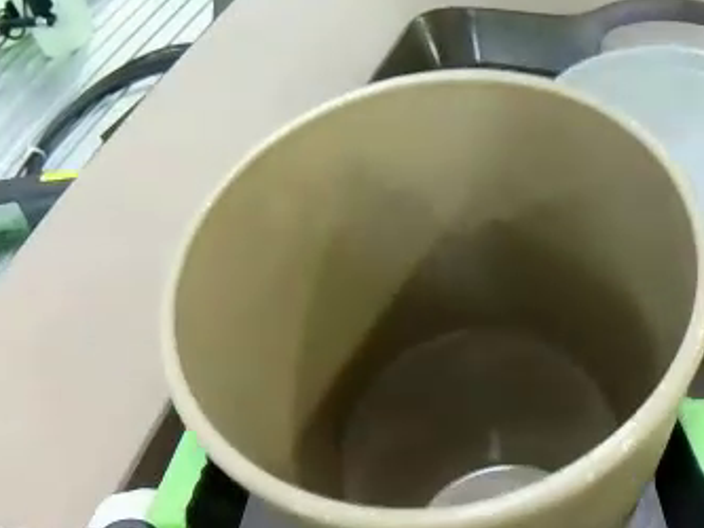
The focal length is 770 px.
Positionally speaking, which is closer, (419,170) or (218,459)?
(218,459)

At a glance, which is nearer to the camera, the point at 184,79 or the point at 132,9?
the point at 184,79

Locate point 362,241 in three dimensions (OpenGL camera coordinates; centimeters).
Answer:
(0.2, 0.4, -15.0)

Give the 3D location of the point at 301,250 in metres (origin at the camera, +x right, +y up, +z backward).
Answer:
(-0.009, 0.002, -0.142)

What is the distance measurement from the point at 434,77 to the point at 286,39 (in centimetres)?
34.8

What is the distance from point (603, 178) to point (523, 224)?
0.03 meters

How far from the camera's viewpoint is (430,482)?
18.6 cm

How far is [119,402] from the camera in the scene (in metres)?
0.31

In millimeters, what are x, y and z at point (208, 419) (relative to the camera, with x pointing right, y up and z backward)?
(-20, -21, -102)

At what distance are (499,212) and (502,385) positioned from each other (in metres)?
0.05

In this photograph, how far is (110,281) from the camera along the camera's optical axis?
14.15 inches

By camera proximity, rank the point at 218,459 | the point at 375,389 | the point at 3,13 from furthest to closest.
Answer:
the point at 3,13
the point at 375,389
the point at 218,459

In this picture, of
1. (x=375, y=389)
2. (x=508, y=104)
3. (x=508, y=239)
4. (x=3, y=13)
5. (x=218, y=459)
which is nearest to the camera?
(x=218, y=459)

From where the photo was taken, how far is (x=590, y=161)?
0.12 m

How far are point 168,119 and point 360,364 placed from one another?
303 mm

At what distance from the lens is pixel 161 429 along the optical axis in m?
0.27

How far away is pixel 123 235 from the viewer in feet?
1.24

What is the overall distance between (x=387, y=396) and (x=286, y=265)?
2.01 inches

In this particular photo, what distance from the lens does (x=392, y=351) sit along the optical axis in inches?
6.79

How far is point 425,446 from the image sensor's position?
0.601 ft

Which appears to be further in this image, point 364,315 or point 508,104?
point 364,315

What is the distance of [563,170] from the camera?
0.13 meters

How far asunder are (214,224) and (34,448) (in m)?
0.24
